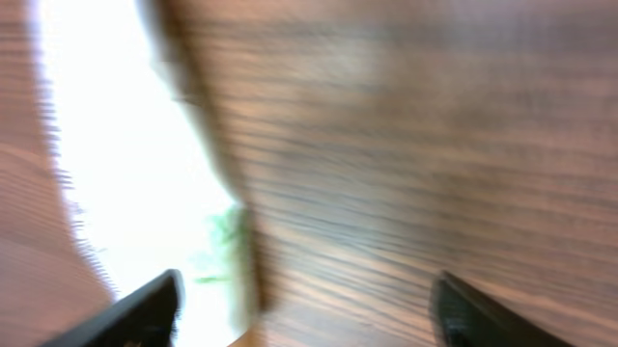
How far is the spot at pixel (155, 157) from where the picture was taken?
Answer:
Roughly 17 cm
Depth to the spot at pixel (221, 90), please.
Answer:
Roughly 15 cm
Which sits in front relative to the camera, the spot at pixel (334, 220) or the spot at pixel (433, 143)?
Answer:
The spot at pixel (433, 143)
